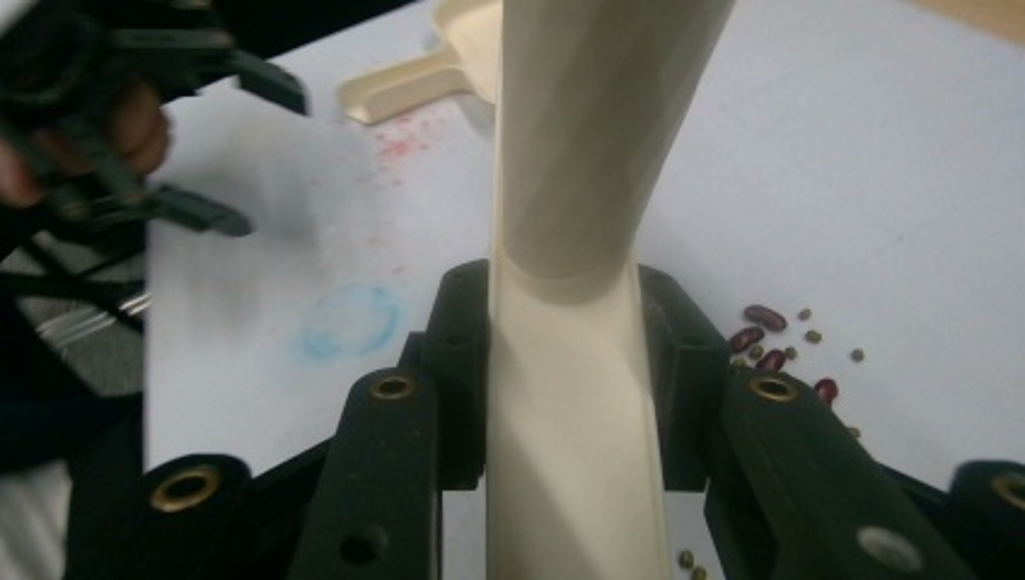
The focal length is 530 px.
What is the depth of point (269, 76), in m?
0.26
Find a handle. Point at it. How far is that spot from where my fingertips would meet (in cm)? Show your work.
Where the fingertips would meet: pixel (553, 320), depth ≈ 11.2 cm
Handle: pixel (383, 93), depth ≈ 34.4 cm
Ahead = object depth - fingertip depth = 34.4 - 11.2 = 23.2 cm
Right of the fingertips ≈ -9.3 cm
Down from the fingertips ≈ -13.6 cm
Straight-line distance = √(ahead² + right² + down²) = √(23.2² + (-9.3)² + (-13.6)²) = 28.5 cm
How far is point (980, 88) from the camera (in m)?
0.28
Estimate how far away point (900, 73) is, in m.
0.30
